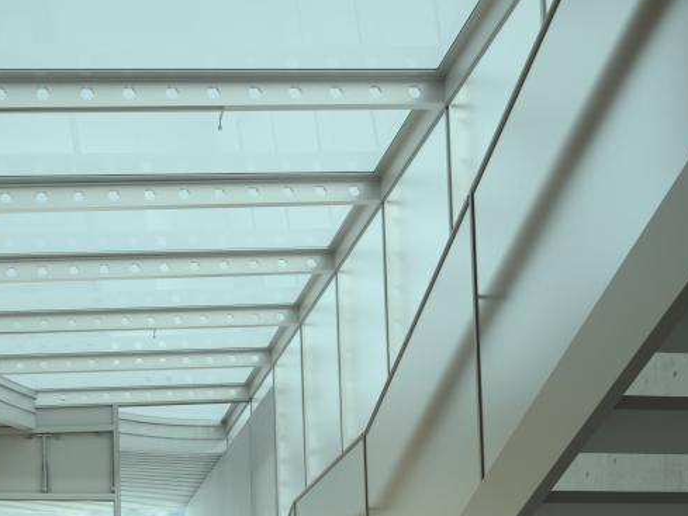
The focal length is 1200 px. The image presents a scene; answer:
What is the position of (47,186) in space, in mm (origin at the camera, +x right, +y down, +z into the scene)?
(-2485, -582, 10660)

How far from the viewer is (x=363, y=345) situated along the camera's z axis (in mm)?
11667

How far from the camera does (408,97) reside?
32.0 ft

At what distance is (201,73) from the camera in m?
9.35

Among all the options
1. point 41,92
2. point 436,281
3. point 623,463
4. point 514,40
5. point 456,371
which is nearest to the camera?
point 456,371

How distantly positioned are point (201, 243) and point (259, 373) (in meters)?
4.72

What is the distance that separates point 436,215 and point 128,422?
8.42 meters

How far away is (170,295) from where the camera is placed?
45.0 feet

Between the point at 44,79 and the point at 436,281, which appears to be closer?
the point at 436,281

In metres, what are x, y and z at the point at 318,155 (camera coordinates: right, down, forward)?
(-0.22, -0.80, 10.87)

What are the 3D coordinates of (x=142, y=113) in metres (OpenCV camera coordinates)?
(-1.52, -1.03, 9.79)

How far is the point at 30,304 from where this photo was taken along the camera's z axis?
1345 cm

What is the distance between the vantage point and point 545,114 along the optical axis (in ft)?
12.5

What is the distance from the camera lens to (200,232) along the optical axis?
12.1 m

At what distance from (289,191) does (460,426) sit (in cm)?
741

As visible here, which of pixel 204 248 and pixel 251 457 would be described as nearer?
pixel 204 248

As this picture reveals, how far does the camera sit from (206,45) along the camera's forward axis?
904 cm

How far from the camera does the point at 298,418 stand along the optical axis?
14.3 m

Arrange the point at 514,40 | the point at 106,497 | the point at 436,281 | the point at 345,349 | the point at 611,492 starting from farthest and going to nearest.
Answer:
1. the point at 106,497
2. the point at 345,349
3. the point at 514,40
4. the point at 436,281
5. the point at 611,492

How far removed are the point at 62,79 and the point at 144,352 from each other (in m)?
6.86

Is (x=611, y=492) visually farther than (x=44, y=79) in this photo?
No

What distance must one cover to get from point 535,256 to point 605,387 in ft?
2.22

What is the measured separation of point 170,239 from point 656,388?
6926 millimetres
